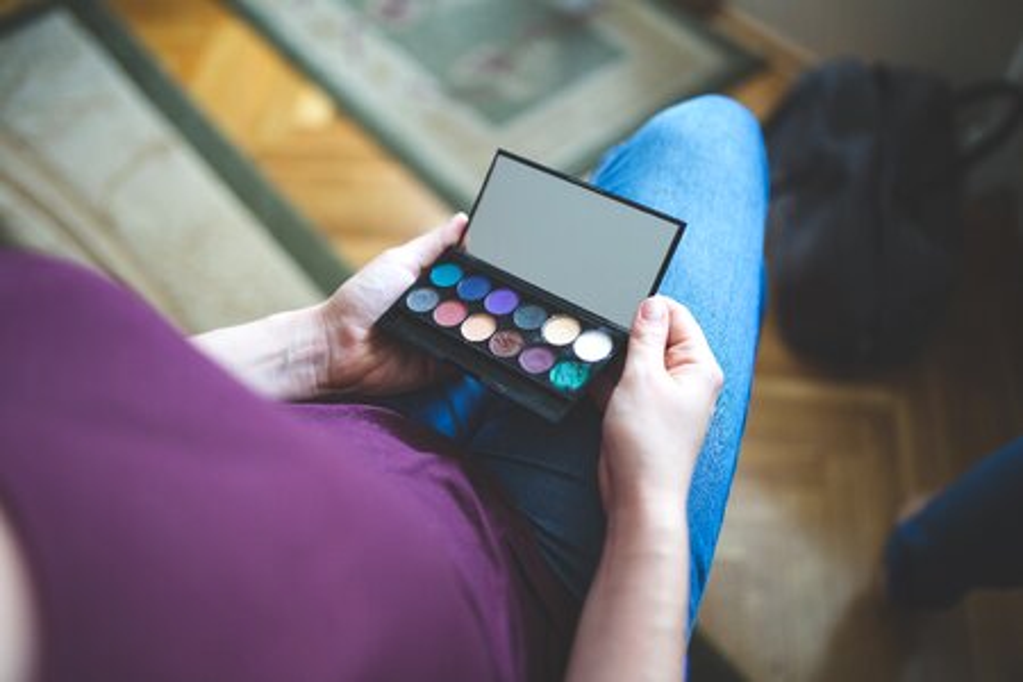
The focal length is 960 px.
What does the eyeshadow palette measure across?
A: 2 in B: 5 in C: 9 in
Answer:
B
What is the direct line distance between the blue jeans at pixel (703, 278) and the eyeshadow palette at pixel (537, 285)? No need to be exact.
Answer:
4 in.
